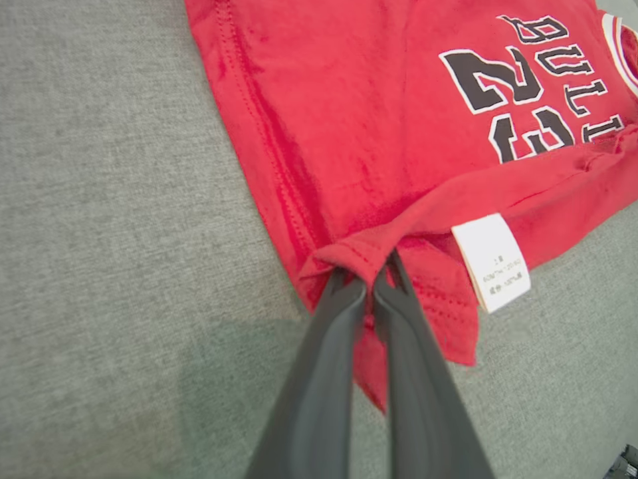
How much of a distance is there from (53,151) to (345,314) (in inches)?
4.46

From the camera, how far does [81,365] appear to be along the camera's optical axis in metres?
0.10

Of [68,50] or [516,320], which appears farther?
[516,320]

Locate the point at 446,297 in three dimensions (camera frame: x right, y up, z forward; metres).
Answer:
(0.046, -0.021, 0.113)

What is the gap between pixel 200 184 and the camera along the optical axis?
0.12 m

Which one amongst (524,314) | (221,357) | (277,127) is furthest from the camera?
(524,314)

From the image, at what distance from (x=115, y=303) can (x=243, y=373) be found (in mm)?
46

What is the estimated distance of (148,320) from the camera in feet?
0.36

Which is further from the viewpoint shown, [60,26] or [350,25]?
[350,25]

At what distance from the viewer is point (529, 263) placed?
0.16 m

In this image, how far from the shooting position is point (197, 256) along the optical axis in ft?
0.39

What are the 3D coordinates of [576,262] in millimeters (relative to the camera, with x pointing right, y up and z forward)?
(155, -14, 177)

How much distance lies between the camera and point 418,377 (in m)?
0.06

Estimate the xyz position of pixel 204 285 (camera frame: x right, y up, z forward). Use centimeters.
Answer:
(-3.9, -1.6, 11.7)

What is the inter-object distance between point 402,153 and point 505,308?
0.09 meters

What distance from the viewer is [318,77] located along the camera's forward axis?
145mm

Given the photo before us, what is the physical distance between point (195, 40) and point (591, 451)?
0.962ft

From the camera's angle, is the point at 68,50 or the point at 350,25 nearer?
the point at 68,50

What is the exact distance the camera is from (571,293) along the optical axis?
0.558ft

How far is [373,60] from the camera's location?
0.16m

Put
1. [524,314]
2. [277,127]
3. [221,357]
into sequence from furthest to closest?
[524,314]
[277,127]
[221,357]

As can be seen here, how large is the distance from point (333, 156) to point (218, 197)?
49 millimetres

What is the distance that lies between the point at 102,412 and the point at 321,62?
15.5cm
